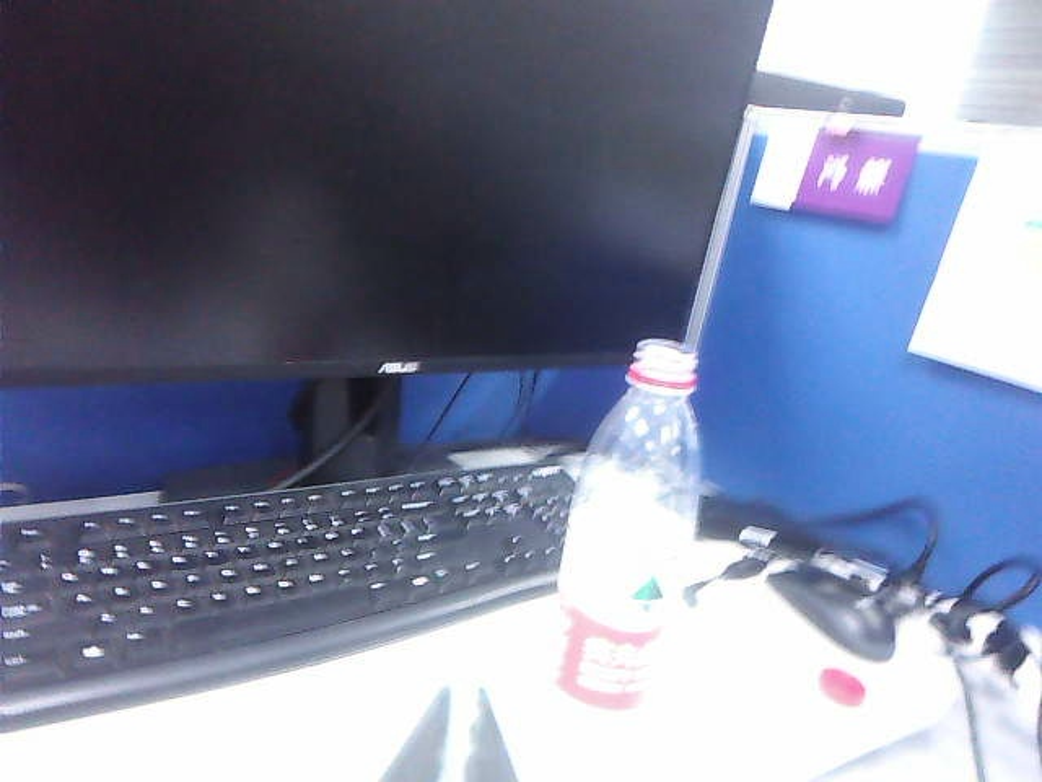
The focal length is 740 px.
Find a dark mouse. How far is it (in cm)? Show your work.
Pixel: (834, 603)
Edges: (791, 569), (893, 651)
Size in the image = sqrt((893 - 791)^2 + (651 - 569)^2) = 131 px
True size ≈ 9.5 cm
Depth = focal length * true size / size in the image = 740 * 9.5 / 131 = 53.7 cm
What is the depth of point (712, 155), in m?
0.639
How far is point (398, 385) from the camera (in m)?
0.595
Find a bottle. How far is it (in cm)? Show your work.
Pixel: (635, 500)
Edges: (598, 704), (664, 341)
Size in the image = sqrt((664 - 598)^2 + (704 - 341)^2) = 369 px
True size ≈ 19.1 cm
Depth = focal length * true size / size in the image = 740 * 19.1 / 369 = 38.3 cm
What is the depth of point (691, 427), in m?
0.361
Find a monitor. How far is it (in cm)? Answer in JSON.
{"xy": [254, 188], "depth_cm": 43.5}
